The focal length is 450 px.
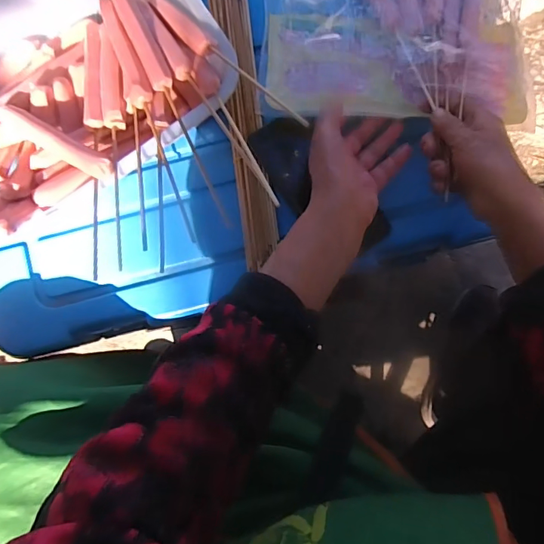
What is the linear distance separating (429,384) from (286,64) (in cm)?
60.8

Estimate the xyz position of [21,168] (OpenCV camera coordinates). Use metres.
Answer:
(-0.233, -0.098, 0.448)

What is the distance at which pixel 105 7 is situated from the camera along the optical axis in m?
0.433

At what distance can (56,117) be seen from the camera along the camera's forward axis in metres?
0.449

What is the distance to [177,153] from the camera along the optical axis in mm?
472

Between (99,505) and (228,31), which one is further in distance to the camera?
(228,31)

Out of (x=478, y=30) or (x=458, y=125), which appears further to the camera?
(x=478, y=30)

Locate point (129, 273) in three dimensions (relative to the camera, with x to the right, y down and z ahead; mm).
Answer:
(-149, 1, 500)

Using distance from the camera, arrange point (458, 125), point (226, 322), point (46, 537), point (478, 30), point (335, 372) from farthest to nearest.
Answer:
1. point (335, 372)
2. point (478, 30)
3. point (458, 125)
4. point (226, 322)
5. point (46, 537)

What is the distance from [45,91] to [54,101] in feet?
0.035

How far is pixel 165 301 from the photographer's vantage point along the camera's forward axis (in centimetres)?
49.1

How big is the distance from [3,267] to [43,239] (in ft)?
0.152

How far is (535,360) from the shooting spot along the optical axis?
0.323 metres

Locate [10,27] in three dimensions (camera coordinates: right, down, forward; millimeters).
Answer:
(-251, -238, 460)

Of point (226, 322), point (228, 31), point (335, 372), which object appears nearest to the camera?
point (226, 322)

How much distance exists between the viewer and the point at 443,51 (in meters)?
0.412

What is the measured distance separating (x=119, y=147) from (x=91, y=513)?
30.7cm

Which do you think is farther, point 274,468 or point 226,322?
point 274,468

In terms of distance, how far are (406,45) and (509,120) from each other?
0.417ft

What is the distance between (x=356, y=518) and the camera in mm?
311

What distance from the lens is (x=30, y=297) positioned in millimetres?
492

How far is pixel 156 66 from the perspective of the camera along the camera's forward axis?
41.1 cm

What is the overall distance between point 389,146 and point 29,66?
14.63 inches
